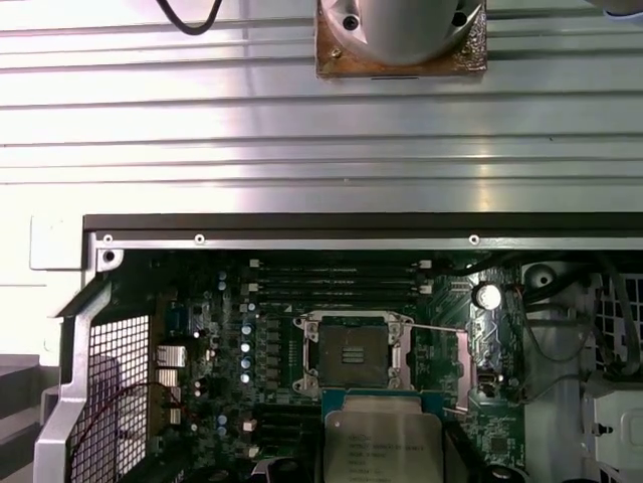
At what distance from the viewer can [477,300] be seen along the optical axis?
34.4 cm

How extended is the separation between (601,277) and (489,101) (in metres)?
0.181

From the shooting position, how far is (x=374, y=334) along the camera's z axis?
13.68 inches

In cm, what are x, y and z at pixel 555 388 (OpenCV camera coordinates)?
(19.9, 12.1, 33.6)

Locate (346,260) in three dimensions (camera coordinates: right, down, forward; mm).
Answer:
(21, 11, 350)

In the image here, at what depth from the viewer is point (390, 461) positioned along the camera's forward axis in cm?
13.7

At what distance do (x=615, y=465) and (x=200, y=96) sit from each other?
41.9 centimetres

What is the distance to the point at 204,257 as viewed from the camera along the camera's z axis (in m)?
0.353

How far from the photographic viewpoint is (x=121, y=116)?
359mm

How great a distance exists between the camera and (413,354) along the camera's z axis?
1.135 ft

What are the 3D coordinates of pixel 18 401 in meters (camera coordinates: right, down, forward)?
(-0.269, 0.137, 0.349)

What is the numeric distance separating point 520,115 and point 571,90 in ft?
0.172

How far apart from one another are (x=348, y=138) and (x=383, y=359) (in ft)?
0.661

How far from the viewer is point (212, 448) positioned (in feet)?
1.143

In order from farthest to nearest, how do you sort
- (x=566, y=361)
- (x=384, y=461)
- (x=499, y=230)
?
(x=566, y=361) → (x=499, y=230) → (x=384, y=461)

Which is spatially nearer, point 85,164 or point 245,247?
point 245,247

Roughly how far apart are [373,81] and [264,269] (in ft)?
0.662

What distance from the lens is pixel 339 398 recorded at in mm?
160

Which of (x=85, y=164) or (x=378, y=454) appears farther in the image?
(x=85, y=164)

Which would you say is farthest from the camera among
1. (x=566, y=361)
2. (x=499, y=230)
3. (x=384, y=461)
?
(x=566, y=361)

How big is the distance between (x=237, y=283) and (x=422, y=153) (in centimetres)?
20.5

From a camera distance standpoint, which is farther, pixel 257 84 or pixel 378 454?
pixel 257 84

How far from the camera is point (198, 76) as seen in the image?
36.6cm
